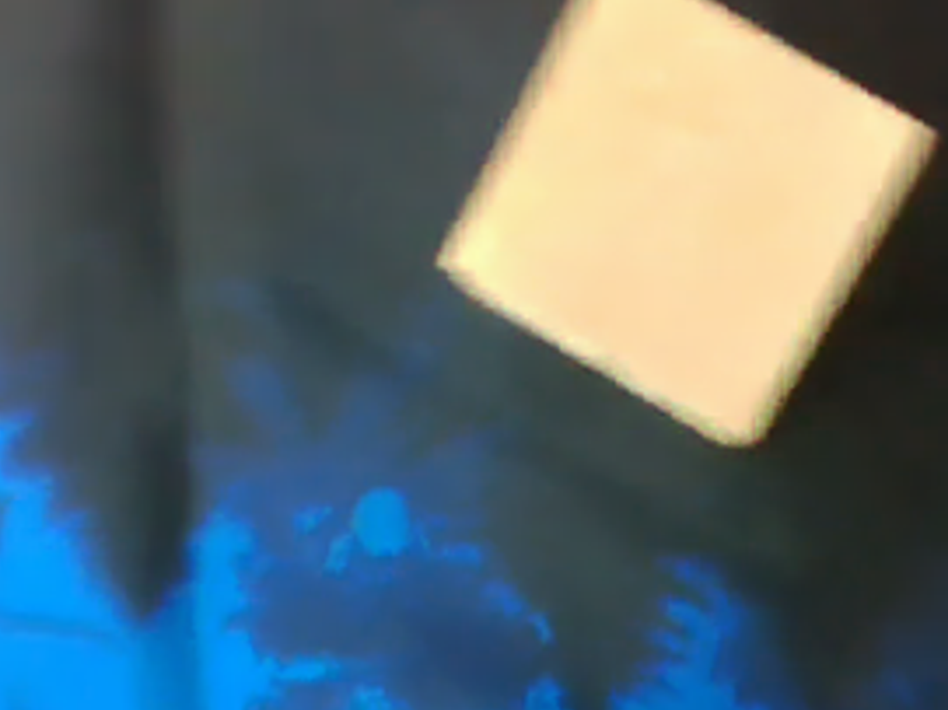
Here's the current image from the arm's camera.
Would you mind estimating how wide the block at [701, 173] is? Roughly is fine.
It's about 63mm across.

Depth estimate for the block at [701, 173], please. Roughly is fine.
Maybe 262mm.

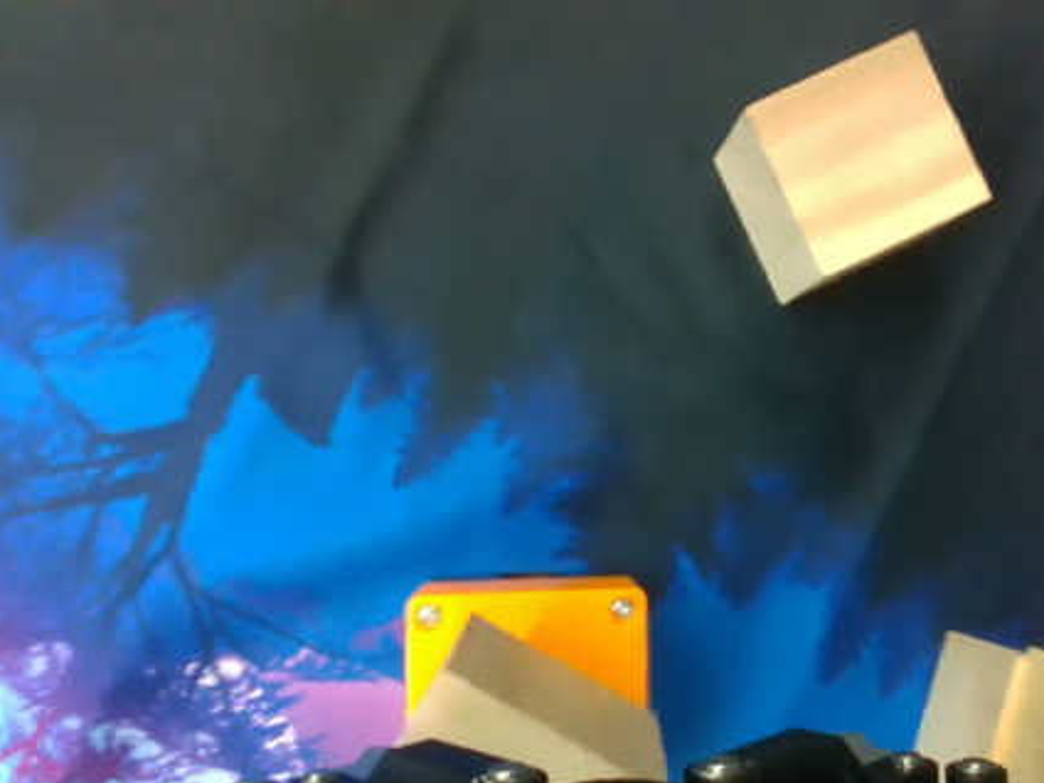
Depth estimate for the block at [843, 158], please. Roughly is fine.
Maybe 352mm.

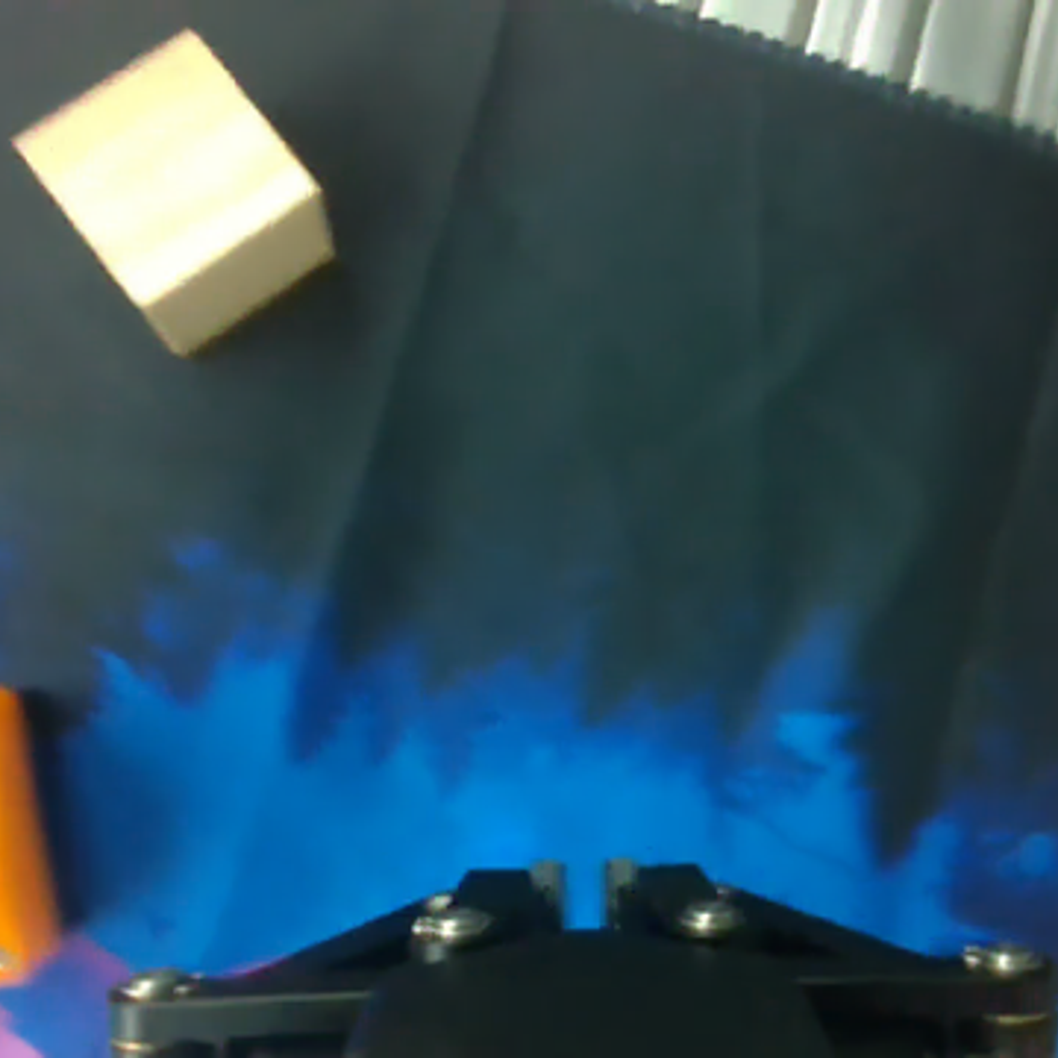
Depth estimate for the block at [177, 180], please. Roughly is fine.
Maybe 380mm.

